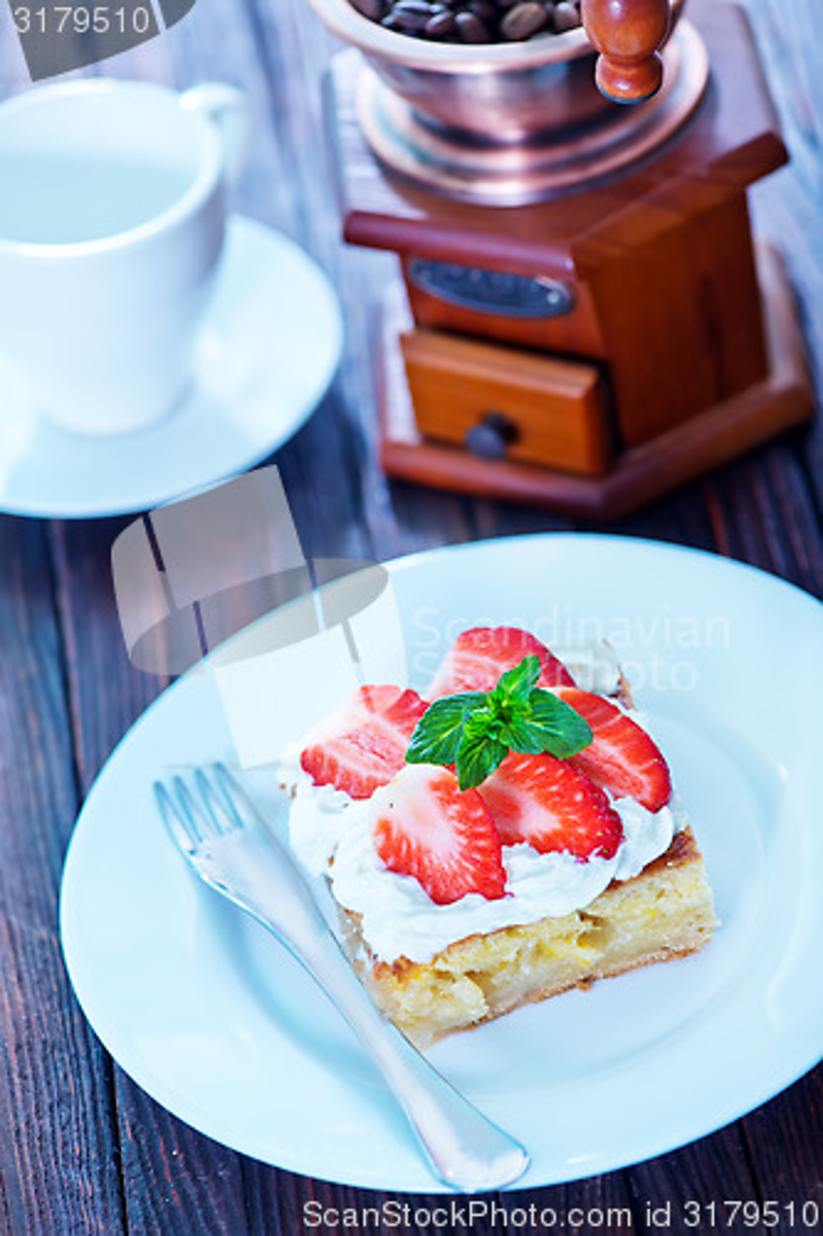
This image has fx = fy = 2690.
the red strawberry slice @ (438, 834) camera range:
699 millimetres
camera-to-whipped cream topping @ (527, 868) distance:
702 millimetres
the slice of pie @ (495, 836) depth estimate:
700 millimetres
